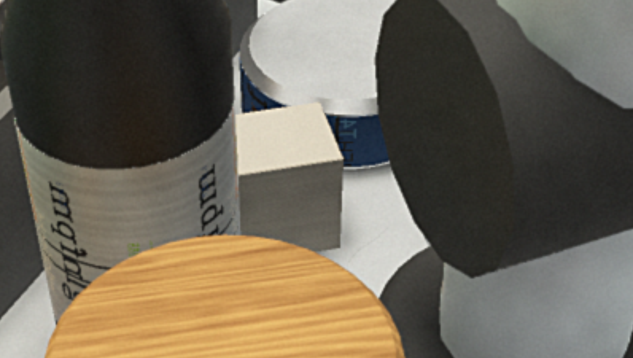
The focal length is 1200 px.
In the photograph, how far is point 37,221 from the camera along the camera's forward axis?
33.5 cm

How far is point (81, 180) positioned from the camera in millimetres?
305

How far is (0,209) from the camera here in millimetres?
396

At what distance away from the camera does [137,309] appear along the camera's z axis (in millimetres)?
277

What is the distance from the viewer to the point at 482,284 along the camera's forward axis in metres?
0.332

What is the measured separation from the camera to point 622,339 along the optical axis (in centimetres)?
34.7

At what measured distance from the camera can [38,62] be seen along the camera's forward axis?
0.288 meters

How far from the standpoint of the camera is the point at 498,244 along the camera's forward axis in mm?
286

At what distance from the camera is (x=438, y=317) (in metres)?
0.373
